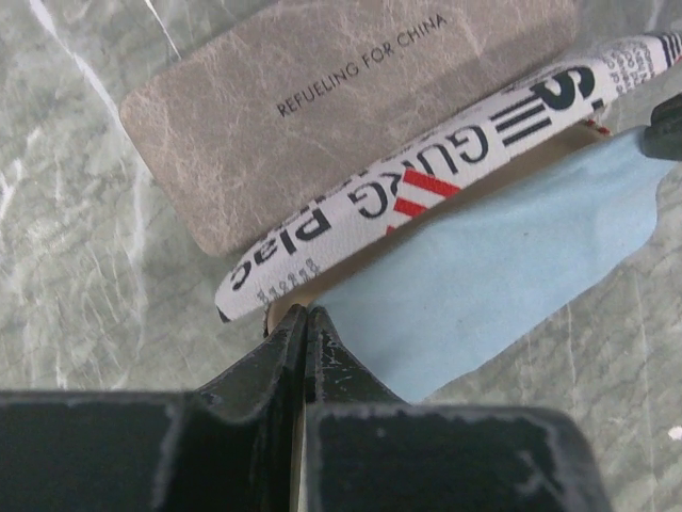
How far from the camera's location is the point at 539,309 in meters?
0.17

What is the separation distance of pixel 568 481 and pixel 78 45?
0.22 m

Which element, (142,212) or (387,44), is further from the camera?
(142,212)

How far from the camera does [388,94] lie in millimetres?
161

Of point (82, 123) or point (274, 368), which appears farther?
point (82, 123)

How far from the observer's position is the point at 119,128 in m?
0.19

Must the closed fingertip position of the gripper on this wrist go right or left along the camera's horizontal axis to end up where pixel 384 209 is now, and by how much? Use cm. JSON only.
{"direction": "right", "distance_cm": 2.1}

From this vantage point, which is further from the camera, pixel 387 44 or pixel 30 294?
pixel 30 294

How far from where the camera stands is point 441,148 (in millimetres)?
122

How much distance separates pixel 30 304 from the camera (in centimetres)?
18.7

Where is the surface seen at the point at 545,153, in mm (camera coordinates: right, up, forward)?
(70, 35, 158)

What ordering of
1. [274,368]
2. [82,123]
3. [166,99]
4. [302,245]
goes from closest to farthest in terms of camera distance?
[274,368], [302,245], [166,99], [82,123]

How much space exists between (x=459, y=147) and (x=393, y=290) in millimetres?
59

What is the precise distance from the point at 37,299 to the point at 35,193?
44 millimetres

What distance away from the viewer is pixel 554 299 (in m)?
0.17

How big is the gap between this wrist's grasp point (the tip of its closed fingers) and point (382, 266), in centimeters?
2.9

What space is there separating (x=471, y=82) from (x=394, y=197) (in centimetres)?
7.1

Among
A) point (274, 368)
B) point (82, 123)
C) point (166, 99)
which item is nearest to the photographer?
point (274, 368)

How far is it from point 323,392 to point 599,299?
17.5cm

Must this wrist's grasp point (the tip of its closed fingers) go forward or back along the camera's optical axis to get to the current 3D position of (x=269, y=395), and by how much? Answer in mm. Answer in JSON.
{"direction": "back", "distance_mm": 72}

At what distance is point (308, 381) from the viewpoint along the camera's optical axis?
0.09m

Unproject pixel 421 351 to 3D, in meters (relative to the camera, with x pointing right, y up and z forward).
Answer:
(0.030, -0.035, 0.171)

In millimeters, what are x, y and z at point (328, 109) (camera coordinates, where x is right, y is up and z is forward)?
(-4, 51, 159)

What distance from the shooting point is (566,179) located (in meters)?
0.15

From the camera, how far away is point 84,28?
0.18 metres

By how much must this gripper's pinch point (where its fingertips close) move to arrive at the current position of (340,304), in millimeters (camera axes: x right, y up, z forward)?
(10, 2, 8)

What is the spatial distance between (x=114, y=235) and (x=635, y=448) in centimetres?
25.0
